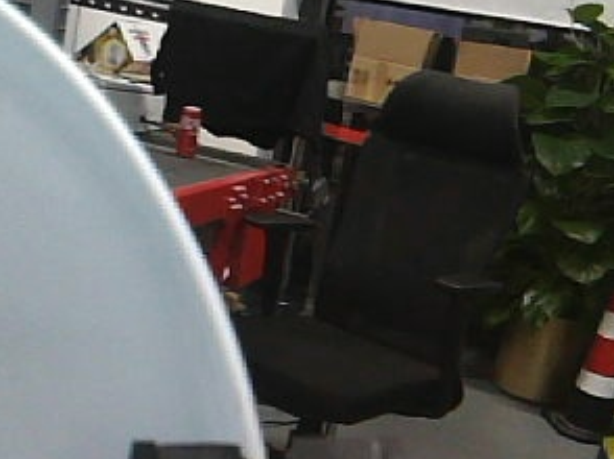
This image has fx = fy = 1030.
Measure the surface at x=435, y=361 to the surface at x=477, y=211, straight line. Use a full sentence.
The surface at x=435, y=361 and the surface at x=477, y=211 are 0.36 m apart.
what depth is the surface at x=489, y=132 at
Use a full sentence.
The image puts the surface at x=489, y=132 at a depth of 2.51 m.
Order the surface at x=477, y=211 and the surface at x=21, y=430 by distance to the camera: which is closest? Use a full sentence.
Between the surface at x=477, y=211 and the surface at x=21, y=430, the one more in the foreground is the surface at x=21, y=430.
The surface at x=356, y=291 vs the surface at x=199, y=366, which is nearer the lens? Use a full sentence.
From the camera's viewpoint, the closer of the surface at x=356, y=291 and the surface at x=199, y=366 is the surface at x=199, y=366.
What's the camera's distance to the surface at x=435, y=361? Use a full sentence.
The z-distance from the camera to the surface at x=435, y=361 is 2.51 m.
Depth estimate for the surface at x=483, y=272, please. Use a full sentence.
From the viewpoint of this photo, the surface at x=483, y=272 is 2.49 m away.
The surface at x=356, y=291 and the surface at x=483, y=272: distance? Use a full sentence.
As the crow flies, the surface at x=356, y=291 to the surface at x=483, y=272 is 0.32 m.
